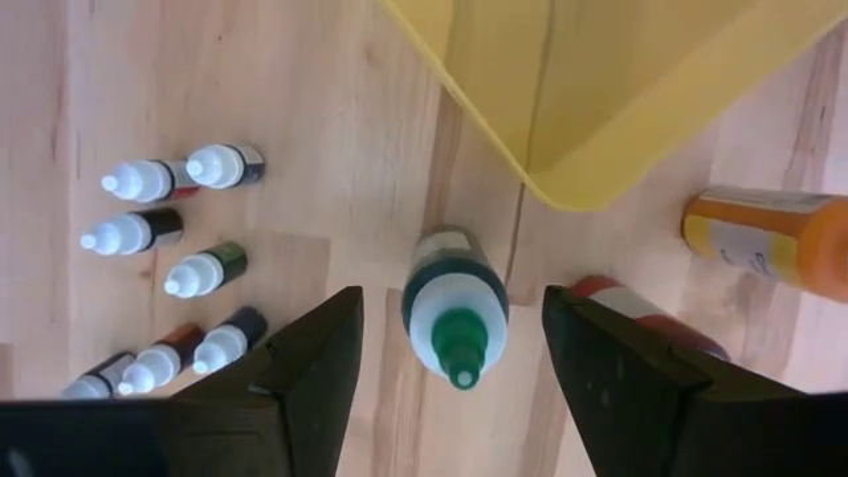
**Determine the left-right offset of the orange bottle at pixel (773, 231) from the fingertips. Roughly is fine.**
113 millimetres right

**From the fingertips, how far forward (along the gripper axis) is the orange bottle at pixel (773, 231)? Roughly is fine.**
46 millimetres

